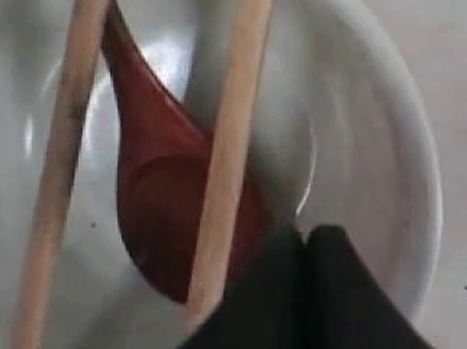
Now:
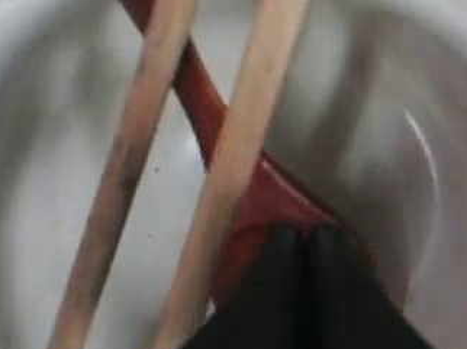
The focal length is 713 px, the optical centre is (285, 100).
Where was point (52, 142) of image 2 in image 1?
out of view
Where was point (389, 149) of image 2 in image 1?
[282, 104]
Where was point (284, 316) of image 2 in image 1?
on the gripper
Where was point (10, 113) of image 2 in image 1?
out of view
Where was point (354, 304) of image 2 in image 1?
on the gripper
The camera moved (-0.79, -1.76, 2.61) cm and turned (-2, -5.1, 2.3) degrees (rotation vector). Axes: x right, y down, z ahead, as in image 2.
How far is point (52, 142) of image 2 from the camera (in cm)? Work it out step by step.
Same point in image 1: out of view, so can't triangulate
Estimated depth ~ 16.0 cm
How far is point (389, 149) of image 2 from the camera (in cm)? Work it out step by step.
Same point in image 1: (282, 104)
Lens distortion: small
With the camera's turn undone = (282, 104) rotated by (2, 5.1, -2.3) degrees = (345, 78)
Disparity in y = 78 - 149 = -71 px
Pixels from centre = 78 - 100 = -22 px
Depth = (focal length * move down - pixels from centre * move ahead) / disparity = (713 * (-1.76) - (-22) * 2.61) / (-71) = (-1254.88 - (-57.42)) / (-71) = -1197.46 / (-71) = 16.9 cm
